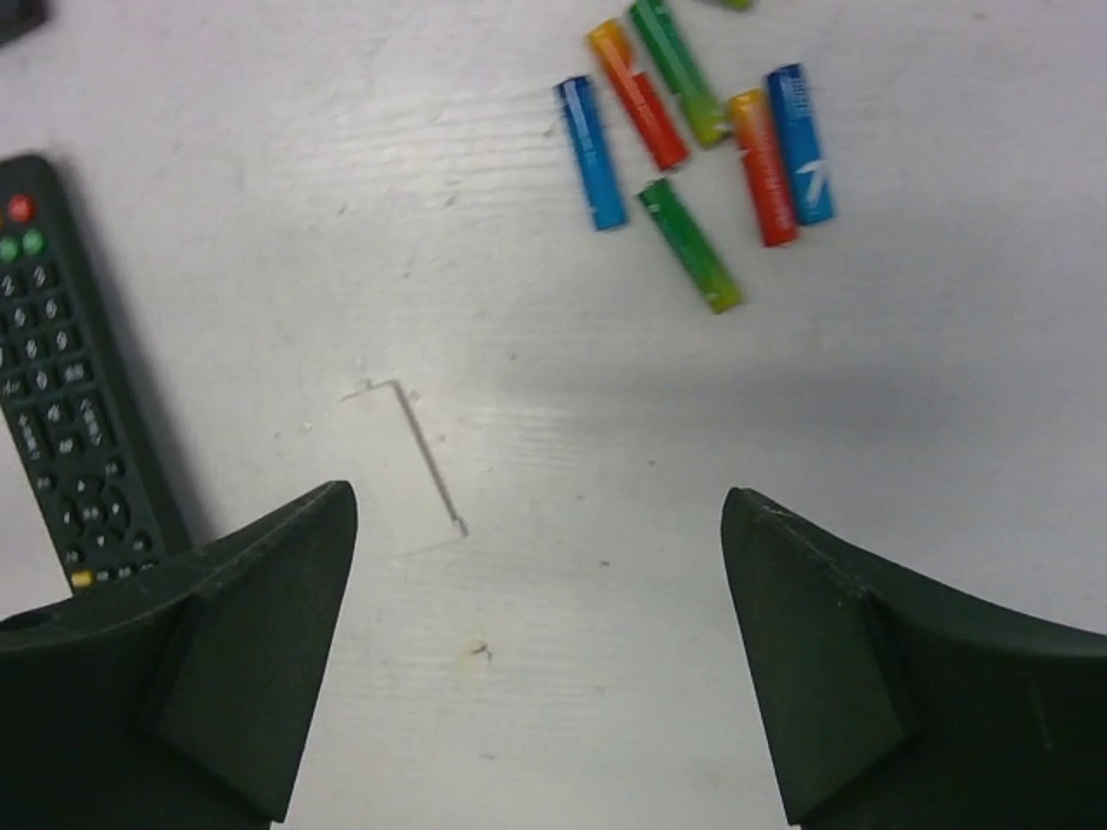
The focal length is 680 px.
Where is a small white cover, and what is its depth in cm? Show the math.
Location: (402, 467)
Opposite edges: (360, 389), (430, 545)
Span in pixels = √((430 − 360)² + (545 − 389)²) = 171 px
Physical span ≈ 6.2 cm
Depth = focal length × physical span / span in pixels = 680 × 6.2 / 171 = 24.7 cm
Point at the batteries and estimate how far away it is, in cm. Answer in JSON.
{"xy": [703, 116], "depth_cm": 18.7}
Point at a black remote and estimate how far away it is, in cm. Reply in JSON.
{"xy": [78, 398], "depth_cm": 22.8}
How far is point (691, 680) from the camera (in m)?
0.250
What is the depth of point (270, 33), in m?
0.206
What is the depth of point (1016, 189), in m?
0.189
